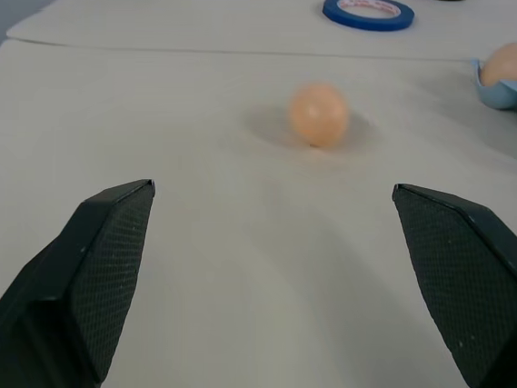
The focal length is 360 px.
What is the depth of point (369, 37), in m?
0.403
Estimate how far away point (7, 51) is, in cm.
33.0
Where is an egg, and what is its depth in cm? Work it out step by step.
Pixel: (319, 114)
Endpoints: (318, 84), (318, 146)
Span in pixels = 146 - 84 = 62 px
True span ~ 3.9 cm
Distance from the camera = focal length * true span / span in pixels = 360 * 3.9 / 62 = 22.6 cm
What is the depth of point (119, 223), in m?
0.076
